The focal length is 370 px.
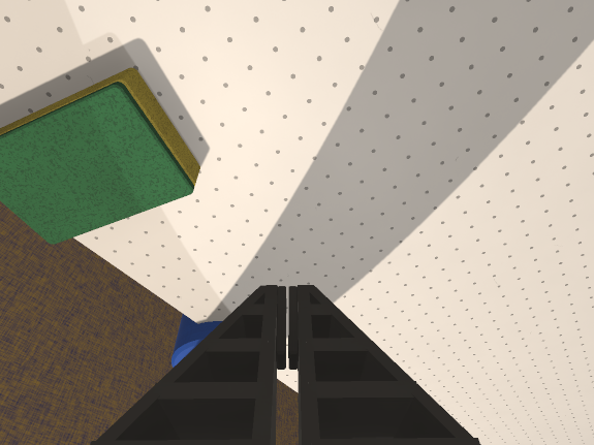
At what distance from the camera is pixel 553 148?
9.09 inches

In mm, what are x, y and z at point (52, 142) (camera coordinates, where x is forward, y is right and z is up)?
(185, -124, 41)

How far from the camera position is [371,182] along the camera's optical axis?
0.242 m

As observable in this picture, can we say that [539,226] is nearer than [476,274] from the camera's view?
Yes

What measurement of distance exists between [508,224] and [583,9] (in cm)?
14.0

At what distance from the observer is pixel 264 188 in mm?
242

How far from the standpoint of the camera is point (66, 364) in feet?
1.435

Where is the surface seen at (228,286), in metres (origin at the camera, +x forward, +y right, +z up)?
(0.303, -0.056, -0.053)

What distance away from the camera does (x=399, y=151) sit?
8.97 inches

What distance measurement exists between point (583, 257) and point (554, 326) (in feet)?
0.322

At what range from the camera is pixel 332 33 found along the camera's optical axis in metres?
0.183

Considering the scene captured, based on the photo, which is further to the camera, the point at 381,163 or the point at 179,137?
the point at 381,163

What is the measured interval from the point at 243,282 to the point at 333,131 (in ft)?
0.484

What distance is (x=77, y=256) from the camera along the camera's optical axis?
0.515 m

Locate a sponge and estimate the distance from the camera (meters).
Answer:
[86,159], 0.192 meters

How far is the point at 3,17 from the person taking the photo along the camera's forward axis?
0.172 meters

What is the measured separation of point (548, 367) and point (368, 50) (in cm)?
41.2

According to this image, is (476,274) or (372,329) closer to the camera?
(476,274)
